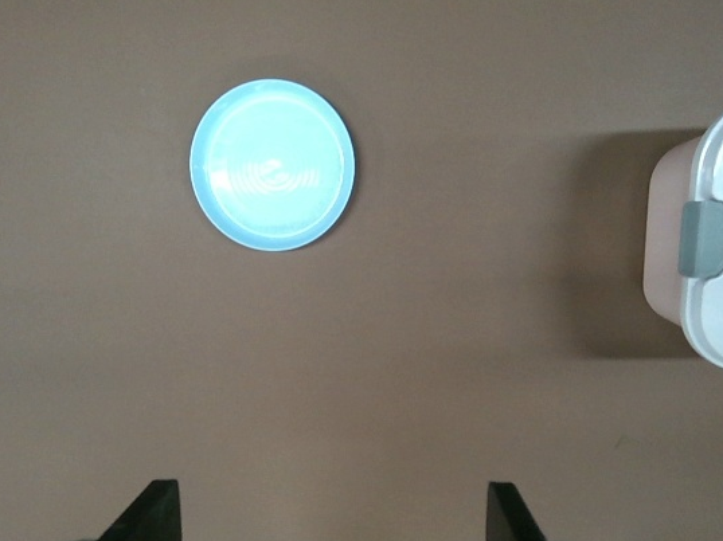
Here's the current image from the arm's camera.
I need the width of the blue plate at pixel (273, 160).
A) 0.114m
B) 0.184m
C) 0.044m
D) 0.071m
B
